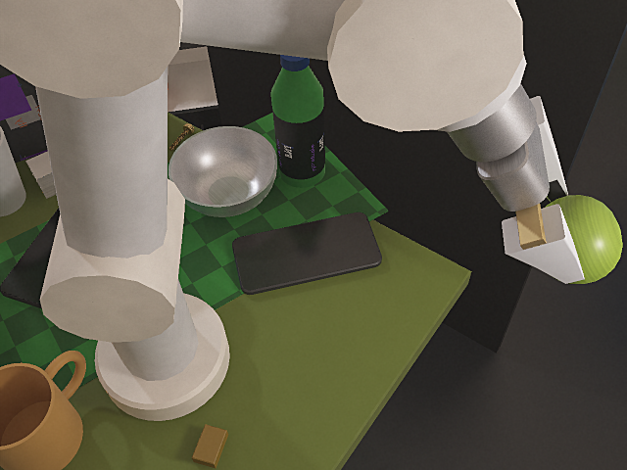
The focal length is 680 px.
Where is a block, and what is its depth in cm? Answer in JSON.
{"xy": [210, 446], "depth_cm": 62.7}
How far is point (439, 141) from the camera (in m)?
1.113
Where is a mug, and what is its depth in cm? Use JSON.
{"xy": [30, 409], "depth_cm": 66.2}
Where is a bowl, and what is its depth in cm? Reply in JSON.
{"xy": [223, 170], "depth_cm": 84.0}
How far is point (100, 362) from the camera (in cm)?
65.6
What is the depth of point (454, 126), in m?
0.402
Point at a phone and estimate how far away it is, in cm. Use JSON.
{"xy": [305, 253], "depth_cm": 75.8}
